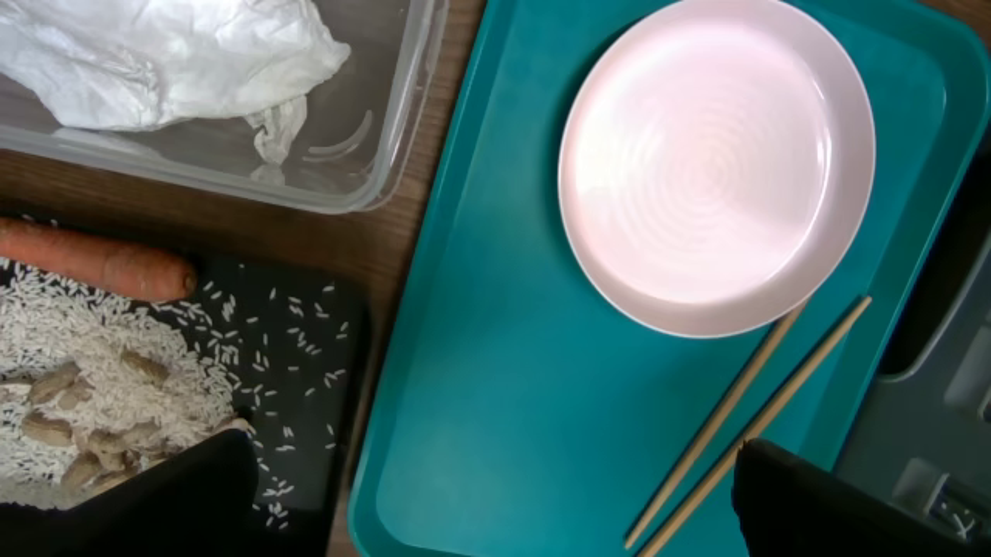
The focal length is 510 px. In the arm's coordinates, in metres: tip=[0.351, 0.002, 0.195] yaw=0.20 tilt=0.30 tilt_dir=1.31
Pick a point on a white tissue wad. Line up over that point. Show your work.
White tissue wad: pixel (171, 62)
Going straight down, the gripper lands at: (447, 275)
Gap right in the picture ≈ -0.122 m
Gap up in the picture ≈ 0.103 m
Picture right, in the arm's axes = (cos(yaw), sin(yaw)) = (cos(0.20), sin(0.20)) = (0.980, 0.199)
Picture up, in the arm's axes = (-sin(yaw), cos(yaw)) = (-0.199, 0.980)
Move = gap right * picture right + gap up * picture up = -0.122 * (0.980, 0.199) + 0.103 * (-0.199, 0.980) = (-0.140, 0.077) m
Target = tip + move = (0.351, 0.002) + (-0.140, 0.077) = (0.211, 0.079) m
Distance to move = sqrt((-0.140)^2 + 0.077^2) = 0.160 m
Lined up before the move (within 0.02 m)? 0.160 >= 0.02, so no
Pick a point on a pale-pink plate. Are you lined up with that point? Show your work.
Pale-pink plate: pixel (716, 163)
Going straight down, the gripper lands at: (447, 275)
Gap right in the picture ≈ 0.156 m
Gap up in the picture ≈ 0.065 m
Picture right, in the arm's axes = (cos(yaw), sin(yaw)) = (cos(0.20), sin(0.20)) = (0.980, 0.199)
Picture up, in the arm's axes = (-sin(yaw), cos(yaw)) = (-0.199, 0.980)
Move = gap right * picture right + gap up * picture up = 0.156 * (0.980, 0.199) + 0.065 * (-0.199, 0.980) = (0.140, 0.095) m
Target = tip + move = (0.351, 0.002) + (0.140, 0.095) = (0.491, 0.097) m
Distance to move = sqrt(0.140^2 + 0.095^2) = 0.169 m
Lined up (within 0.02 m)? 0.169 >= 0.02, so no
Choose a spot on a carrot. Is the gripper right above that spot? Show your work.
Carrot: pixel (93, 259)
Going straight down, the gripper lands at: (447, 275)
Gap right in the picture ≈ -0.173 m
Gap up in the picture ≈ 0.015 m
Picture right, in the arm's axes = (cos(yaw), sin(yaw)) = (cos(0.20), sin(0.20)) = (0.980, 0.199)
Picture up, in the arm's axes = (-sin(yaw), cos(yaw)) = (-0.199, 0.980)
Move = gap right * picture right + gap up * picture up = -0.173 * (0.980, 0.199) + 0.015 * (-0.199, 0.980) = (-0.173, -0.020) m
Target = tip + move = (0.351, 0.002) + (-0.173, -0.020) = (0.178, -0.018) m
Distance to move = sqrt((-0.173)^2 + (-0.020)^2) = 0.174 m
Lined up (within 0.02 m)? 0.174 >= 0.02, so no
